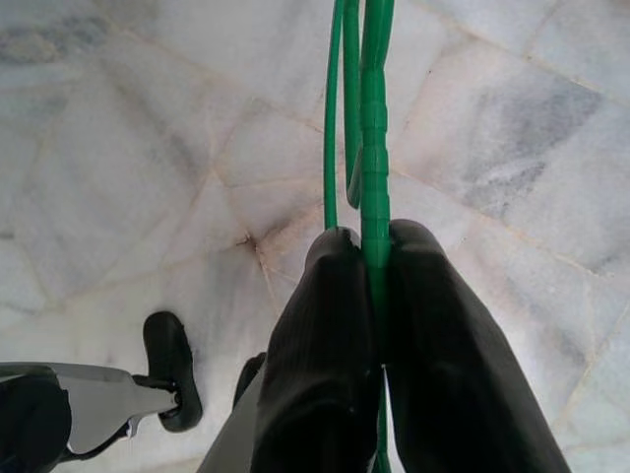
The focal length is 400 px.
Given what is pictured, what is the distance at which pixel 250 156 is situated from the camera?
2.169ft

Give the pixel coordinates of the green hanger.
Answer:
(363, 118)

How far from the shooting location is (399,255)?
0.074 metres

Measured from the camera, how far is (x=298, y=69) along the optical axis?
654mm

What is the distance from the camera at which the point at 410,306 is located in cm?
6.5

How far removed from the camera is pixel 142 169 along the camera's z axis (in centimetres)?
69.4

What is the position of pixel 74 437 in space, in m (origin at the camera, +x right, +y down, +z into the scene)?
(-0.233, 0.197, 0.381)

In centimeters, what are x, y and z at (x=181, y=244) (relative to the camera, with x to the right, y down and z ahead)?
(-22.9, 2.2, 67.5)

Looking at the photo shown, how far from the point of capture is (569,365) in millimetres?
629

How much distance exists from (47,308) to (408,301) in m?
0.846

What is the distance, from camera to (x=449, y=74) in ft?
2.155

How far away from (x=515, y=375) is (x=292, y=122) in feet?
2.066

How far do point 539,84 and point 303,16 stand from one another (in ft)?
1.307

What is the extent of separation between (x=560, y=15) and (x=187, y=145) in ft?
2.099

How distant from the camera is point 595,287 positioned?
0.626 meters

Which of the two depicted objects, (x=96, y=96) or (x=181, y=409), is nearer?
(x=181, y=409)
